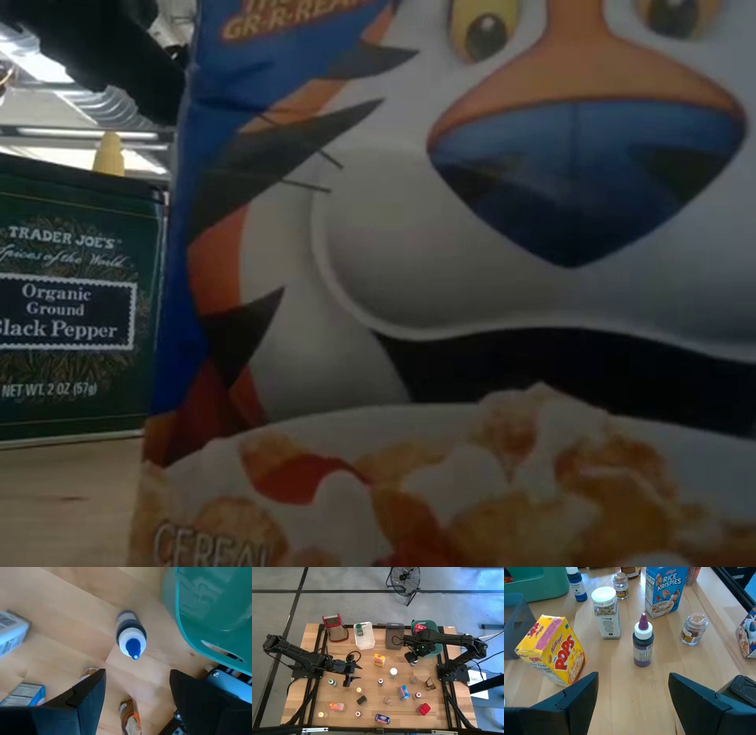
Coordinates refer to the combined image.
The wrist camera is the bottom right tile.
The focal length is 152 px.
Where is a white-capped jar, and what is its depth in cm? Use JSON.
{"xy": [606, 611], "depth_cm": 28.3}
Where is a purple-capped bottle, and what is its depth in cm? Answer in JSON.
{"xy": [642, 643], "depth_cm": 24.2}
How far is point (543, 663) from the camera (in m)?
0.205
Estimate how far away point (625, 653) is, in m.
0.326
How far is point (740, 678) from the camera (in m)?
0.187
